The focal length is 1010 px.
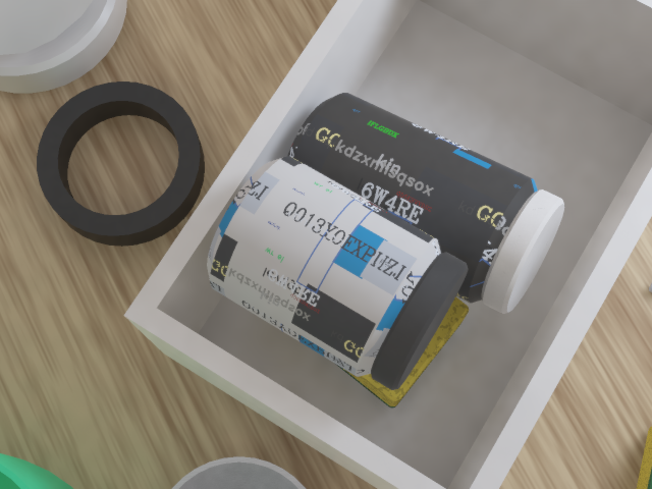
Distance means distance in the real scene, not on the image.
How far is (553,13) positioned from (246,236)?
254 millimetres

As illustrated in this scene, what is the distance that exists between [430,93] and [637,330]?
0.652 feet

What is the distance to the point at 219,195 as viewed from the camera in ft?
1.703

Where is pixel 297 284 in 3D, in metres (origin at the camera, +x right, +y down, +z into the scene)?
(-0.013, 0.019, 0.469)

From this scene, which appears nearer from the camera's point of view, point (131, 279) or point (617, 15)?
point (617, 15)

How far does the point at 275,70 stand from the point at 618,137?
8.94 inches

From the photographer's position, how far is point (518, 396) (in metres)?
0.507

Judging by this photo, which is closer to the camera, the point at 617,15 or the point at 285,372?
the point at 617,15

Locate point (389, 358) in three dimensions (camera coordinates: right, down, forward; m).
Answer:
(0.029, 0.053, 0.466)

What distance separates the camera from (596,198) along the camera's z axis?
2.096 feet

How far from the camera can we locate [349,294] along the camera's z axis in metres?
0.462

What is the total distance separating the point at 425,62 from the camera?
665 mm

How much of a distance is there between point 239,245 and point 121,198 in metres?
0.196

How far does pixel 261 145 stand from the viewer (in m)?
0.526

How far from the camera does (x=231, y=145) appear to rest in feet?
2.146

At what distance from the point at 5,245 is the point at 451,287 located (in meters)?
0.314

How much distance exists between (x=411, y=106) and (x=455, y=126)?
0.032 meters

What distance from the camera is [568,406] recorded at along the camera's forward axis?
608mm

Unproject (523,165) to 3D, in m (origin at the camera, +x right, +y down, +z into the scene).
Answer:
(0.126, -0.050, 0.645)

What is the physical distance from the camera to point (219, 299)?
2.038 ft
